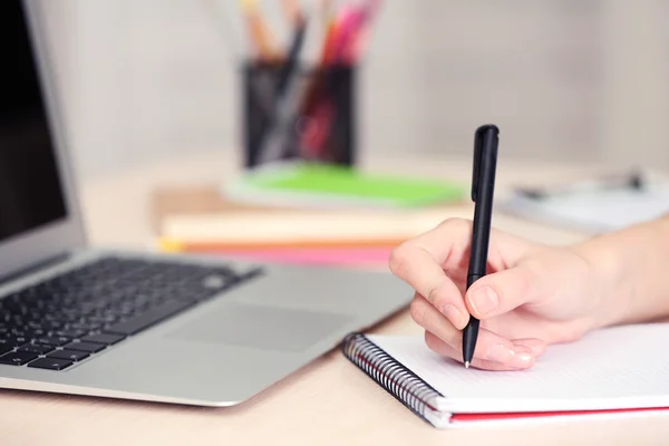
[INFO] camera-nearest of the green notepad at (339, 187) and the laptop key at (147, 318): the laptop key
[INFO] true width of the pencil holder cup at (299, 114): 85 millimetres
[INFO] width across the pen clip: 4 millimetres
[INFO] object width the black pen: 10 millimetres
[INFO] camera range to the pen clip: 796 millimetres
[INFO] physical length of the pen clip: 41 millimetres
